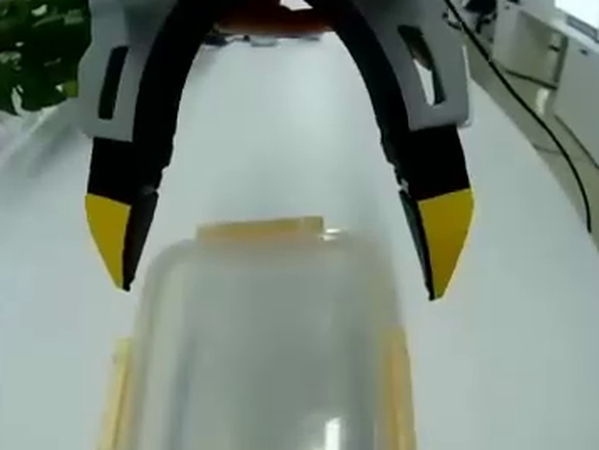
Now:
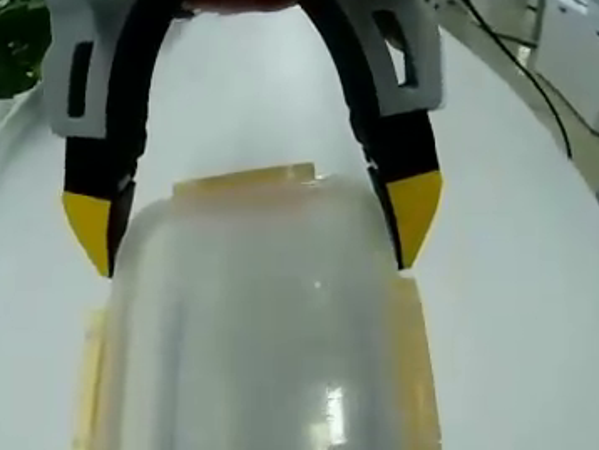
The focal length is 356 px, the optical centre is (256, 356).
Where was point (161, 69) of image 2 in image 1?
[191, 91]
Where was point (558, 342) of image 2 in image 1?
[548, 412]
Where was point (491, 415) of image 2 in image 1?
out of view
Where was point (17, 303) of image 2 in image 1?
[35, 322]
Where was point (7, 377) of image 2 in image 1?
[21, 394]
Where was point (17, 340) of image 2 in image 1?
[33, 360]
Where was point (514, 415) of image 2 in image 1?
out of view
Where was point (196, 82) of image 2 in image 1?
[227, 116]
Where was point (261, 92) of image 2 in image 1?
[290, 135]
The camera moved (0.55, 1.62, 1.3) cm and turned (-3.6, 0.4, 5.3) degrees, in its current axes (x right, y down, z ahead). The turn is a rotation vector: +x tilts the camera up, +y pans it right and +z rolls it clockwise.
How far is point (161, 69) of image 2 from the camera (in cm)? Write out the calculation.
Same point in image 1: (191, 91)
Lens distortion: too large to triangulate
Estimated depth ≈ 34.5 cm
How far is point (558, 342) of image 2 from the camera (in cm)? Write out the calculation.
Same point in image 1: (548, 412)
Lens distortion: too large to triangulate
Estimated depth ≈ 15.3 cm
